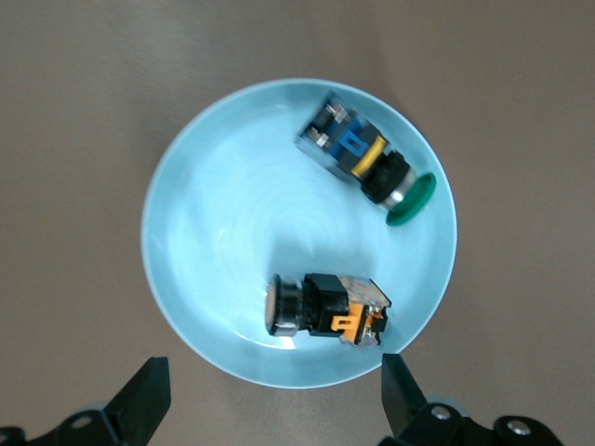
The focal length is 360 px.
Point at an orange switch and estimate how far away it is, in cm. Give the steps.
Location: (321, 305)
Endpoints: (265, 300), (387, 315)
Span in pixels = sqrt((387 - 265)^2 + (315 - 300)^2) = 123 px
Real span ≈ 7.1 cm
Depth = focal length * real span / span in pixels = 360 * 7.1 / 123 = 20.8 cm
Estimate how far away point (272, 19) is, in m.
0.210
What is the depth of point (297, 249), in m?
0.230
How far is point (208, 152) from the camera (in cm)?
21.4
